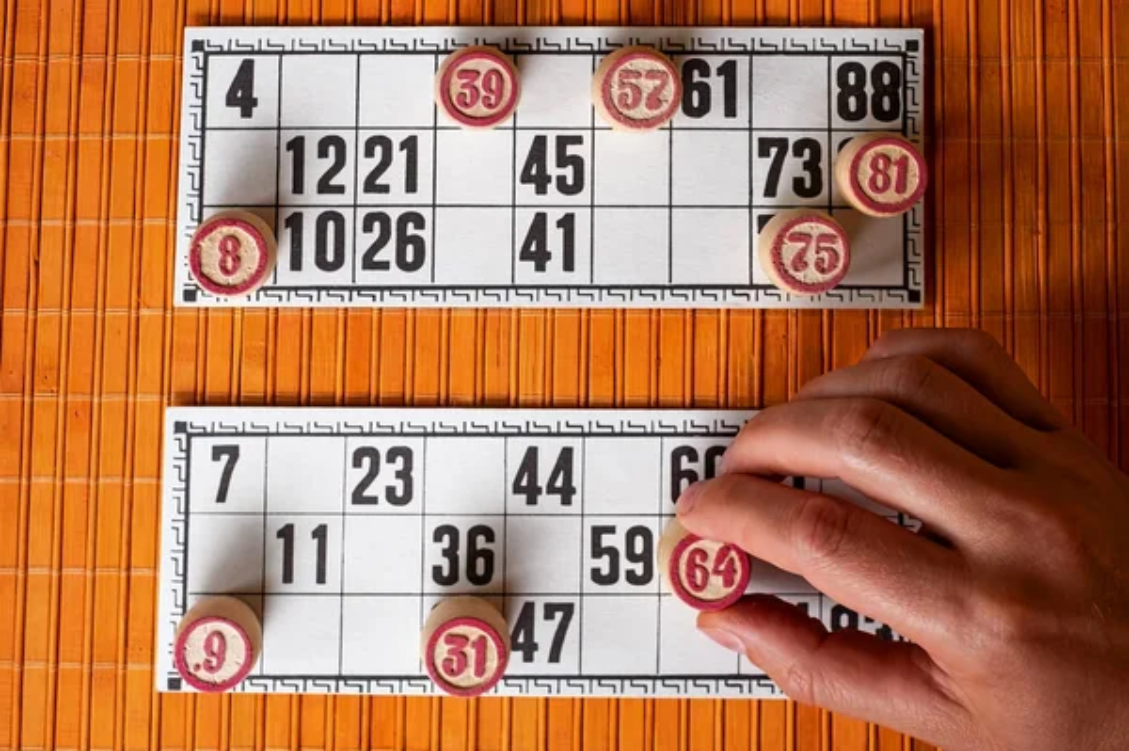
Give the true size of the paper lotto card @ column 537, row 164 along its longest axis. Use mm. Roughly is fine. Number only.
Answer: 205
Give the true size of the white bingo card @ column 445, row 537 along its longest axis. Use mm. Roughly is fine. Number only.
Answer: 204
